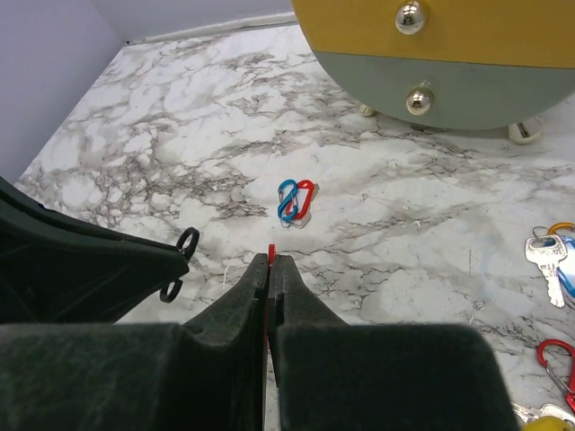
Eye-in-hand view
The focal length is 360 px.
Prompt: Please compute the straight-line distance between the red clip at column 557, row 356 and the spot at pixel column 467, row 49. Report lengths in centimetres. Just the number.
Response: 21.4

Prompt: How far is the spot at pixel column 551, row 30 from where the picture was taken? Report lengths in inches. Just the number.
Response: 8.2

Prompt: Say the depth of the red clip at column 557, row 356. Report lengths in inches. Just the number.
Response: 8.9

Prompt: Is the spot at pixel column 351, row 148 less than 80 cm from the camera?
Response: Yep

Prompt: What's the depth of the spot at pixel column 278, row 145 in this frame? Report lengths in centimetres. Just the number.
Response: 42.4

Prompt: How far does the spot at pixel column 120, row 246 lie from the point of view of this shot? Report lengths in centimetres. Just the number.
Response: 18.9

